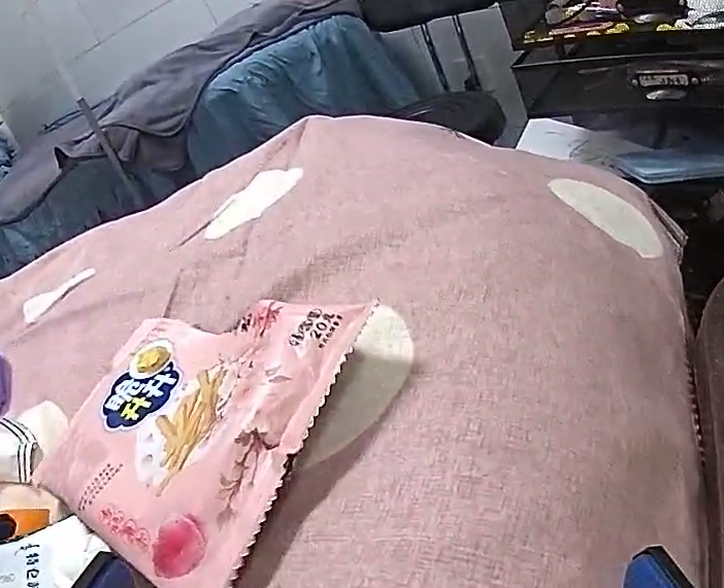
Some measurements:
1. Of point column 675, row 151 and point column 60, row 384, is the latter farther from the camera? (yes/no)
No
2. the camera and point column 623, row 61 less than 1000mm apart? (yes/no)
Yes
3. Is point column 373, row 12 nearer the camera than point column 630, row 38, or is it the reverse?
point column 630, row 38
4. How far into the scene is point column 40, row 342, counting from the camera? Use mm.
374
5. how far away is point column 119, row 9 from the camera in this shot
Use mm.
1861
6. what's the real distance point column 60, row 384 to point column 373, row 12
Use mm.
1189
